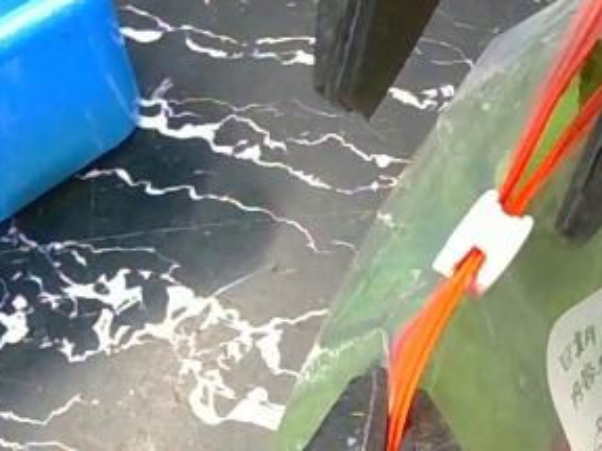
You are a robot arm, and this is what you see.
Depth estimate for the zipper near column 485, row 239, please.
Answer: approx. 13.7 cm
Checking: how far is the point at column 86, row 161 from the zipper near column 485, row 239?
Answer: approx. 37.2 cm
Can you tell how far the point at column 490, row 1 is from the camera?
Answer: approx. 49.7 cm
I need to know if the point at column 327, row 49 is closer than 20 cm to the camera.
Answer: yes
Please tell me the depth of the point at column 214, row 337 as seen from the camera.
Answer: approx. 43.1 cm
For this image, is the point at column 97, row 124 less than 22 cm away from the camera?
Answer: no
